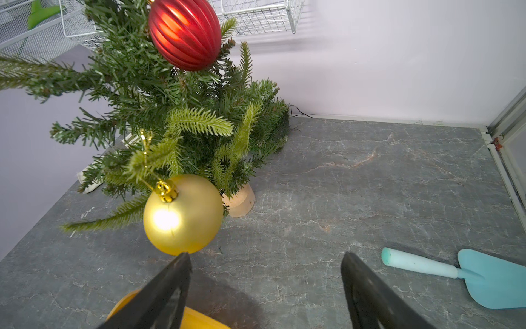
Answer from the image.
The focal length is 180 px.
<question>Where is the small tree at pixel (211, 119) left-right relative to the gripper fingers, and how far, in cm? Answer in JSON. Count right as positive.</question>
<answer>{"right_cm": -4.9}</answer>
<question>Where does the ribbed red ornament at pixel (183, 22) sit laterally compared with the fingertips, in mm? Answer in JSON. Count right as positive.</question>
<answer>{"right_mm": -62}</answer>
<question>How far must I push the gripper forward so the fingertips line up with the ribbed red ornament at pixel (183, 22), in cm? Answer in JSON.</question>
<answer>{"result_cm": 10.3}</answer>
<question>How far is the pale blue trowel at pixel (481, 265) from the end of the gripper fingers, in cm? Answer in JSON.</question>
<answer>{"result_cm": 40.8}</answer>
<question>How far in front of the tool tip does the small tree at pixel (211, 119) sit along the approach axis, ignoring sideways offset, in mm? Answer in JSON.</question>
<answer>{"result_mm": 100}</answer>
